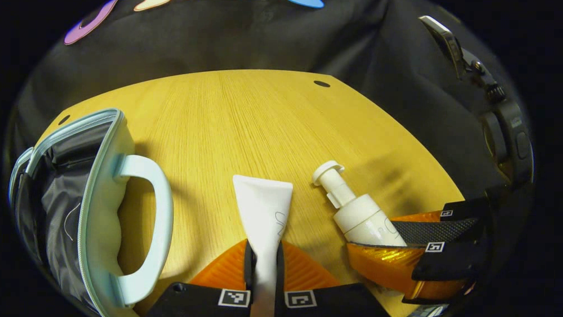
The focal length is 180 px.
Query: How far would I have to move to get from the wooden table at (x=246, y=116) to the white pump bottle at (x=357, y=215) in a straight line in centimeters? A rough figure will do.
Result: roughly 24 centimeters
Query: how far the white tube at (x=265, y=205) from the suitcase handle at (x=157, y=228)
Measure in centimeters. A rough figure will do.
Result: roughly 9 centimeters
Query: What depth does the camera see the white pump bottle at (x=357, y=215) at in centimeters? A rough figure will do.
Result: roughly 14 centimeters
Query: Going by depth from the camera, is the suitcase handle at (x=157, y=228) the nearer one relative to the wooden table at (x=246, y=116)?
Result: yes
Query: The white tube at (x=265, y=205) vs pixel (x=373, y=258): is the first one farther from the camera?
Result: yes
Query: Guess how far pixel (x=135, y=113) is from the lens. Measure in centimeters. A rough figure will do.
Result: roughly 26 centimeters
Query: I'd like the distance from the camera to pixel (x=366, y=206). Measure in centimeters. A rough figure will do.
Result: roughly 14 centimeters
